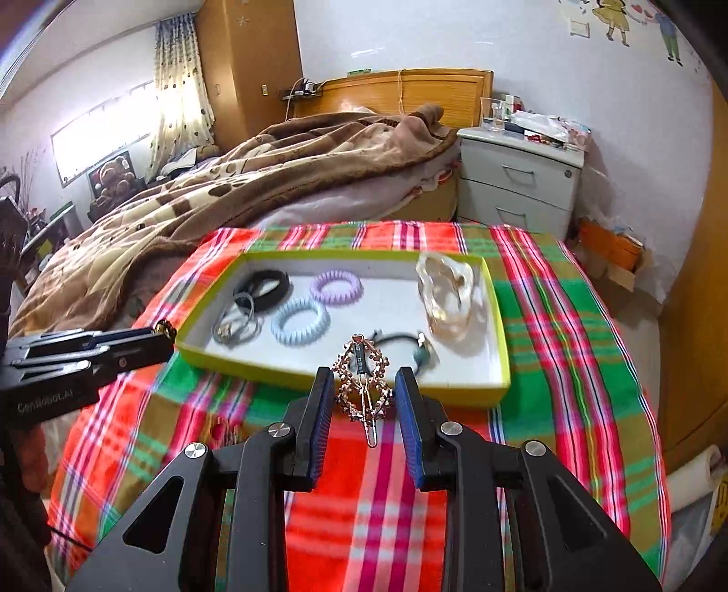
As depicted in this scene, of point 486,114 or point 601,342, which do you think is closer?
point 601,342

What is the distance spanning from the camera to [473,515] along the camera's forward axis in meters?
0.04

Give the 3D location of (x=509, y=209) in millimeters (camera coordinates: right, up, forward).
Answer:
(463, 301, 753)

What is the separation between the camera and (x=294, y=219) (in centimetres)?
56.2

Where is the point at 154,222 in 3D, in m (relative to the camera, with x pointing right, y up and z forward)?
(-0.662, 0.269, 0.688)

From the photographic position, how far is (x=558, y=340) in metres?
0.21

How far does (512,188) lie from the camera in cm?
70.8

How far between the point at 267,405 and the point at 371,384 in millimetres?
118

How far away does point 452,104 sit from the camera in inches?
37.81

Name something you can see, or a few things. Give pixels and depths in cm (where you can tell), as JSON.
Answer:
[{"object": "dark bead bracelet", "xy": [223, 431]}, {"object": "rose-gold jewelled hair clip", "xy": [362, 364], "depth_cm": 13.0}]

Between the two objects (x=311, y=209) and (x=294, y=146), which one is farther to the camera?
(x=294, y=146)

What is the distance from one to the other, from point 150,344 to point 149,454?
12.1 cm

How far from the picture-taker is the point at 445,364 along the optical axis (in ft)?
0.70

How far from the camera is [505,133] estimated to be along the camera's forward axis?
0.68 m

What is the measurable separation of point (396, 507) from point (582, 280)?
0.32 m

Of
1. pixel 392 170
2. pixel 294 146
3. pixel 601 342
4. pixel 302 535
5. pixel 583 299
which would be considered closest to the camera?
pixel 302 535

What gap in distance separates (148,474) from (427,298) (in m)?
0.28

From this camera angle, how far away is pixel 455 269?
246 mm
